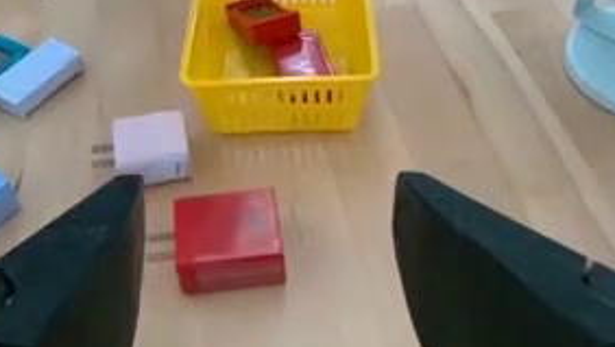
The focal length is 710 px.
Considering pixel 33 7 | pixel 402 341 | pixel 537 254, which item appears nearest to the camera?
pixel 537 254

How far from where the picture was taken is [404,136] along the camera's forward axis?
440mm

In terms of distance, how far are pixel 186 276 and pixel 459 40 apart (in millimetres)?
256

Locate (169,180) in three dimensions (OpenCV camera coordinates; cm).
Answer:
(-8.3, 0.4, 41.6)

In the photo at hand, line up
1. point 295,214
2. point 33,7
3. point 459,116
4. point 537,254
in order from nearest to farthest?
point 537,254, point 295,214, point 459,116, point 33,7

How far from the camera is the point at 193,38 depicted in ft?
1.38

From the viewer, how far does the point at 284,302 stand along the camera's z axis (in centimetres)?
37.0

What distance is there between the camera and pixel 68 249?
0.252 feet

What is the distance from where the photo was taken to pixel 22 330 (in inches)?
2.38

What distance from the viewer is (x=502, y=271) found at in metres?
0.08

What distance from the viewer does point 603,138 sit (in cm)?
43.5

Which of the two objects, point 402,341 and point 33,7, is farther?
point 33,7

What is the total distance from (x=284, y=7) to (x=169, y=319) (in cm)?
22.9

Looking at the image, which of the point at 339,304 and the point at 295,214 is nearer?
the point at 339,304

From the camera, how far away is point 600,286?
0.246 ft

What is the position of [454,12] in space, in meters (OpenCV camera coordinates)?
(0.104, -0.117, 0.517)

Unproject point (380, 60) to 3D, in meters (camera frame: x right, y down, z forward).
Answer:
(0.048, -0.078, 0.486)

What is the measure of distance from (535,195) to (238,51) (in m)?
0.21

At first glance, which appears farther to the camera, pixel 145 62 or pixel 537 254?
pixel 145 62

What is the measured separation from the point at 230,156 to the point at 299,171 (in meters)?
0.04

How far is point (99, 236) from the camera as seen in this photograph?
81mm

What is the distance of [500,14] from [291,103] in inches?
7.45

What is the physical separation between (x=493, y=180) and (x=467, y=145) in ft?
0.09
